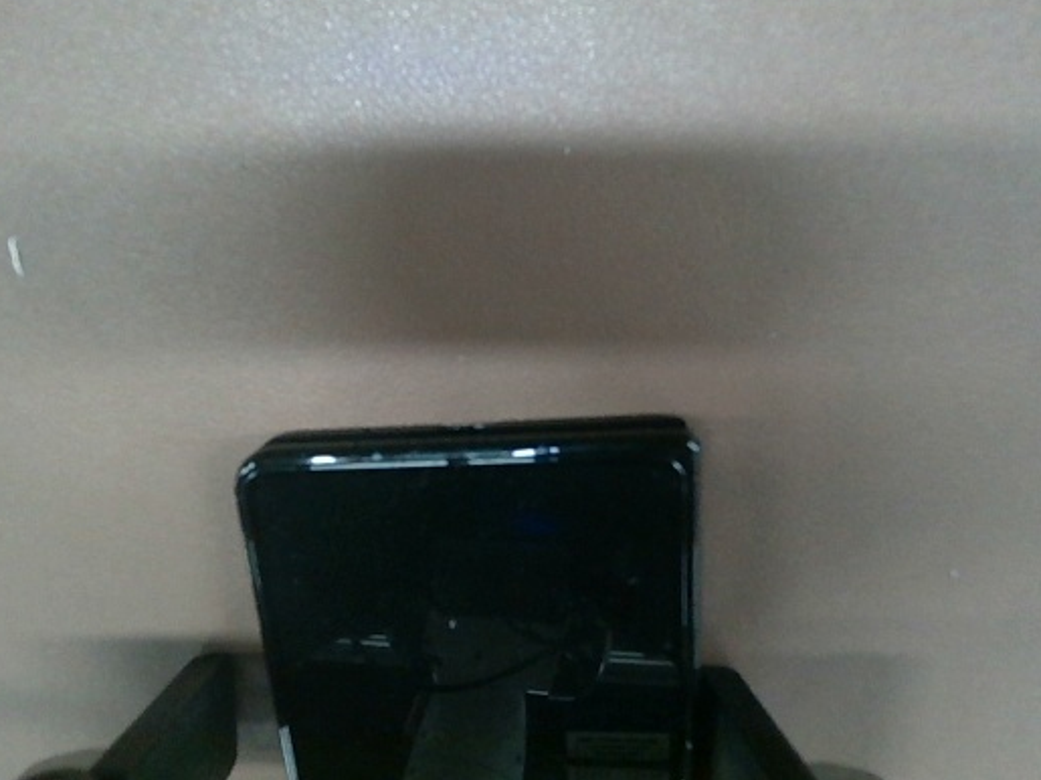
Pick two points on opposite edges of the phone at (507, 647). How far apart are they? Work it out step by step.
Real size ≈ 7.1 cm
Edge pixels: (265, 647), (694, 647)
Apparent size = 694 - 265 = 429 px
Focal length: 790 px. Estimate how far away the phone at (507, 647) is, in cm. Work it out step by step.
Distance = focal length * real size / apparent size = 790 * 7.1 / 429 = 13.1 cm
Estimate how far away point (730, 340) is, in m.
0.12
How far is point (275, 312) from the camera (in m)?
0.12
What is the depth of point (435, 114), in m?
0.11
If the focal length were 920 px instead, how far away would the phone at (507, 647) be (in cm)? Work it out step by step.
Distance = focal length * real size / apparent size = 920 * 7.1 / 429 = 15.2 cm
